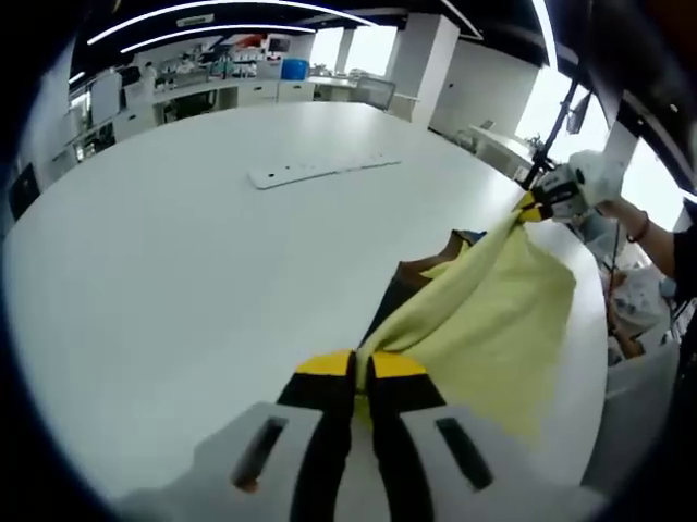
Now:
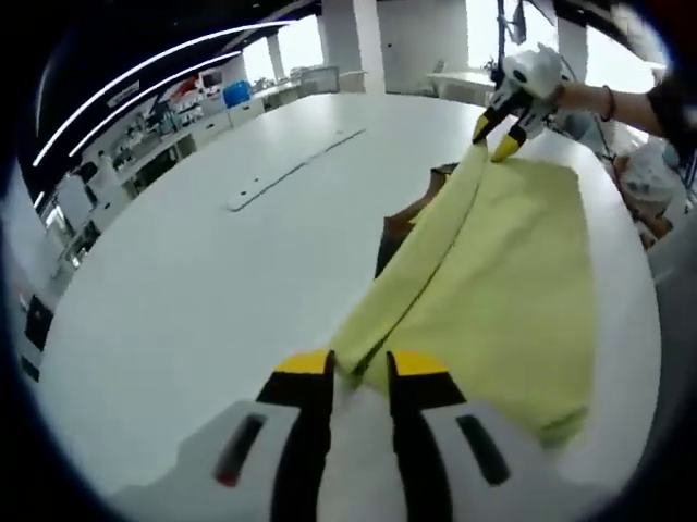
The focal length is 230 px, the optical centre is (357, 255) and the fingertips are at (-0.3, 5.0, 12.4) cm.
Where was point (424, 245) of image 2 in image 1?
[438, 300]
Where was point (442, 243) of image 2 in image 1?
[452, 303]
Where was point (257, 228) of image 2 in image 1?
[275, 218]
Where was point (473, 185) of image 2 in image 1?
[492, 258]
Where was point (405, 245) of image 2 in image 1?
[422, 294]
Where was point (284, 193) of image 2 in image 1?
[312, 191]
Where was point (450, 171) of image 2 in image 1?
[471, 238]
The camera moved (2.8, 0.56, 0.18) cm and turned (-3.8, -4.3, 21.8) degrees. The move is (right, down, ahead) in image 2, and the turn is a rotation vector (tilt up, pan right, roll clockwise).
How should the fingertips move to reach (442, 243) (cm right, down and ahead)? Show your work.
Same point in image 1: (452, 303)
Lens distortion: too large to triangulate
Depth by eye ≈ 18.3 cm
Right of the camera ≈ 7.1 cm
Down from the camera ≈ -1.1 cm
Offset = (right, down, depth) - fingertips = (7.1, -1.1, 18.3) - (-0.3, 5.0, 12.4) = (7.4, -6.1, 5.9) cm
Is that point where the fingertips would close? no
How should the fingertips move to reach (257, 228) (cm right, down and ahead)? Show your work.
Same point in image 1: (275, 218)
Lens distortion: too large to triangulate
Depth by eye ≈ 24.0 cm
Right of the camera ≈ -11.3 cm
Down from the camera ≈ -3.0 cm
Offset = (right, down, depth) - fingertips = (-11.3, -3.0, 24.0) - (-0.3, 5.0, 12.4) = (-11.0, -8.0, 11.6) cm
Is that point where the fingertips would close? no
